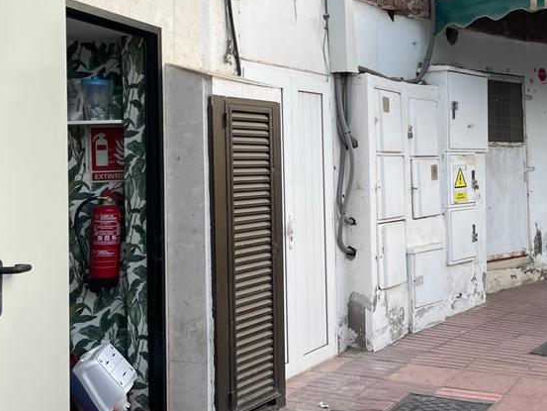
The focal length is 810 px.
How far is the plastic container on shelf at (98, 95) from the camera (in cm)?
493.4
